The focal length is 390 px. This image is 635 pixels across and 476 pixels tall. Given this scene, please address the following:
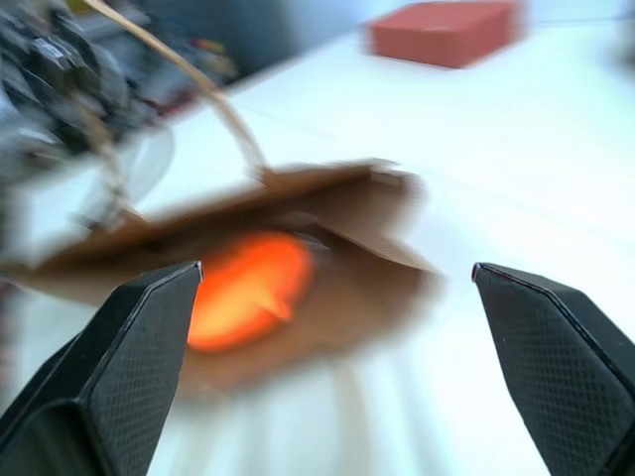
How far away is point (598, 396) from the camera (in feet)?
0.198

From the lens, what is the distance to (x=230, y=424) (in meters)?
0.224

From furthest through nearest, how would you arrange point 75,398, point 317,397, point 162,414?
point 317,397, point 162,414, point 75,398

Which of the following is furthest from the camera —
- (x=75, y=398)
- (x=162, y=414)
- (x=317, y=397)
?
(x=317, y=397)

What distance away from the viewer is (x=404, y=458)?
7.07 inches

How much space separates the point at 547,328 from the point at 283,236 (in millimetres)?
209

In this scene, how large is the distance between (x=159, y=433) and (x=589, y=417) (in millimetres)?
78

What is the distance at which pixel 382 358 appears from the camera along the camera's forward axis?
22.3cm

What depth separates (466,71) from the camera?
0.511 meters

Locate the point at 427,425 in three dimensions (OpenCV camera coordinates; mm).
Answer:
(55, 91, 187)

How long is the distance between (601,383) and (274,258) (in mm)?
207

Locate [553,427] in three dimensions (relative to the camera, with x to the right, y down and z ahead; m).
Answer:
(0.044, 0.035, 0.071)

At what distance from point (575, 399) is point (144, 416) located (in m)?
0.075

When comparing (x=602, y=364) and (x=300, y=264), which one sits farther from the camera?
(x=300, y=264)

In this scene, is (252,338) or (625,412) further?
(252,338)

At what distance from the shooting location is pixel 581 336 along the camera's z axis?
63 millimetres

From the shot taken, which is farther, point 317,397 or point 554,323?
point 317,397

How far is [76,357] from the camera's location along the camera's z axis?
0.199 ft

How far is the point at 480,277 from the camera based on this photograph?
10.1 cm

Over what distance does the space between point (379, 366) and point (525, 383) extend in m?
0.146

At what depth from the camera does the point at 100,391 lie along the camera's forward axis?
0.057 m

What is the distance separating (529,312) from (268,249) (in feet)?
0.641

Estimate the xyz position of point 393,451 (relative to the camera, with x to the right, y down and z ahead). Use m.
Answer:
(0.038, 0.102, 0.184)
